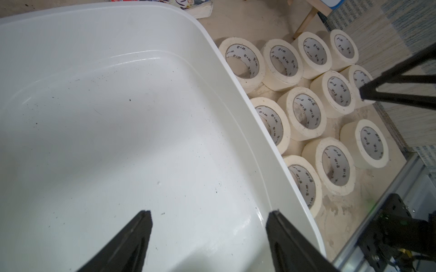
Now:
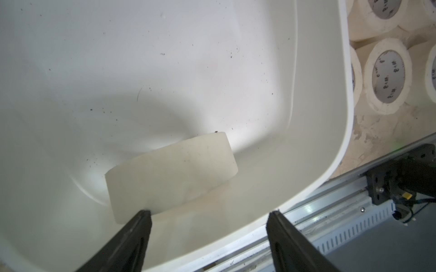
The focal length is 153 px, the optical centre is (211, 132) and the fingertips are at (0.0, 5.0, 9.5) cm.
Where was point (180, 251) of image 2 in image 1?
out of view
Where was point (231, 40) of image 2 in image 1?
[214, 179]
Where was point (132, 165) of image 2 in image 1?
out of view
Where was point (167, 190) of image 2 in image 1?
out of view
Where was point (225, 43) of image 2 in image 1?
[210, 183]
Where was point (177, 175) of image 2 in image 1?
out of view
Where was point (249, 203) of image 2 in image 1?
out of view
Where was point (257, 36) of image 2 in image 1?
[231, 168]
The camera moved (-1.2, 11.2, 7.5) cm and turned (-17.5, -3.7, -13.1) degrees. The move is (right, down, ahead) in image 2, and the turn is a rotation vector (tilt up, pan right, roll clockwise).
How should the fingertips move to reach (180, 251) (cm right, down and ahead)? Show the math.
Match in image 1: out of view, so can't triangulate
Depth by eye ≈ 12.1 cm
Right of the camera ≈ -2.5 cm
Down from the camera ≈ 8.9 cm
Offset = (right, down, depth) - fingertips = (-2.5, 8.9, 12.1) - (0.0, 5.0, 9.5) = (-2.5, 3.9, 2.6) cm
Would the fingertips close on that exact spot? no
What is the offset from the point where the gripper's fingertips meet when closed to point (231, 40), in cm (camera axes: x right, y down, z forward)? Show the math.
Match in image 1: (214, 179)
Lens distortion: small, but non-square pixels can throw off triangulation
Depth by eye ≈ 20.4 cm
Right of the camera ≈ 2.7 cm
Down from the camera ≈ -11.5 cm
Offset = (right, down, depth) - fingertips = (2.7, -11.5, 20.4) - (0.0, 5.0, 9.5) = (2.7, -16.5, 10.9) cm
Would the fingertips close on that exact spot? no
